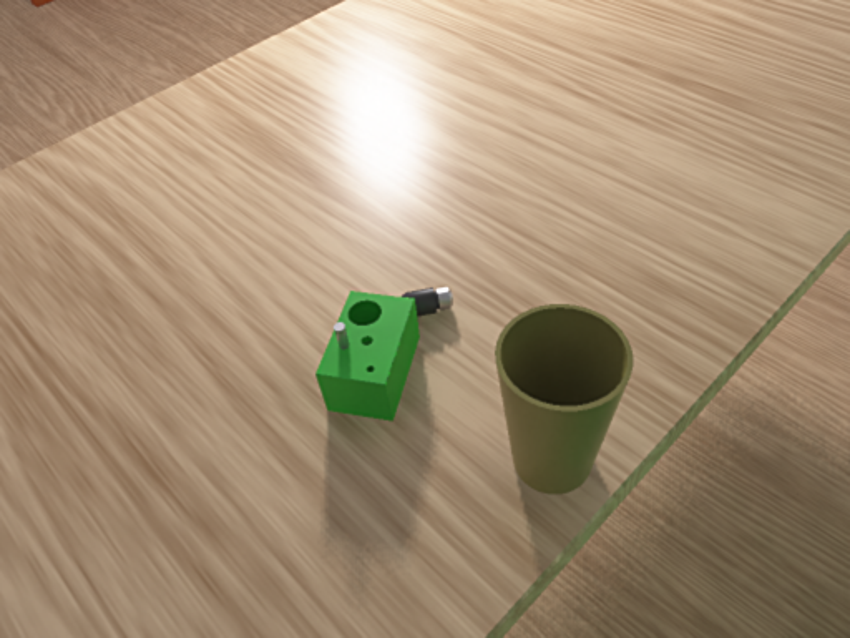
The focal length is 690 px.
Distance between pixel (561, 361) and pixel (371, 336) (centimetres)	14
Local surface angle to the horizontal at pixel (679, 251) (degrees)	0
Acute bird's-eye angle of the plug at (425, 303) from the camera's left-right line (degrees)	10
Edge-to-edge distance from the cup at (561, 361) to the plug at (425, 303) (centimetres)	12
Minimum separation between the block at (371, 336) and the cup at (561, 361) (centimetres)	8
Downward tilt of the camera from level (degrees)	49
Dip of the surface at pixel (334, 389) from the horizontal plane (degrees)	90
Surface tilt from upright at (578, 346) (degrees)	6
